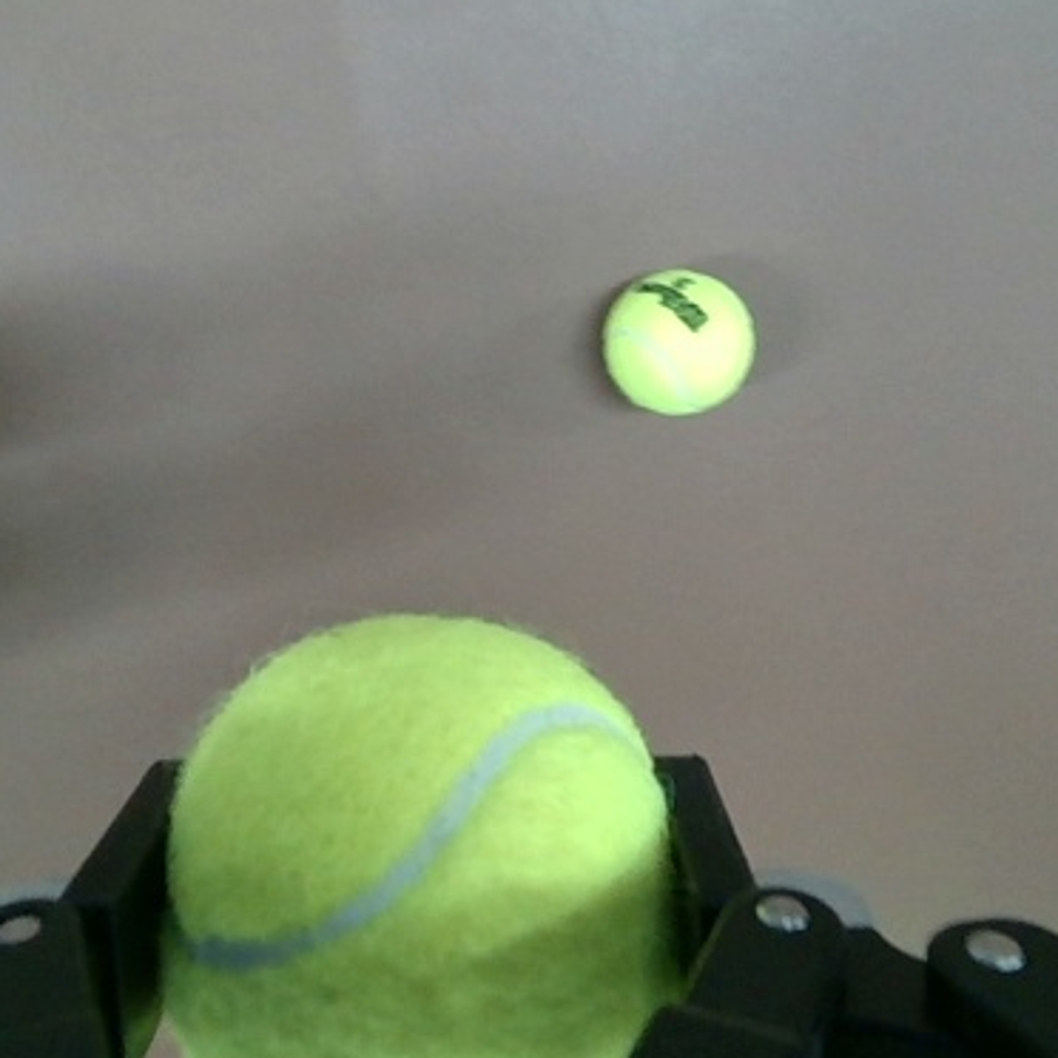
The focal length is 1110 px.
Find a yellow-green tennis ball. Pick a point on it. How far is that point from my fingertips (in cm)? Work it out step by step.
Where the fingertips would meet: pixel (428, 800), depth ≈ 16.4 cm
Yellow-green tennis ball: pixel (422, 843), depth ≈ 11.1 cm
Ahead = object depth - fingertip depth = 11.1 - 16.4 = -5.3 cm
Right of the fingertips ≈ 0.3 cm
Down from the fingertips ≈ -1.5 cm
Total distance = √(ahead² + right² + down²) = √((-5.3)² + 0.3² + (-1.5)²) = 5.5 cm
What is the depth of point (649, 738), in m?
0.614
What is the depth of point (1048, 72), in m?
0.517
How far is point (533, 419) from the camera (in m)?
0.564
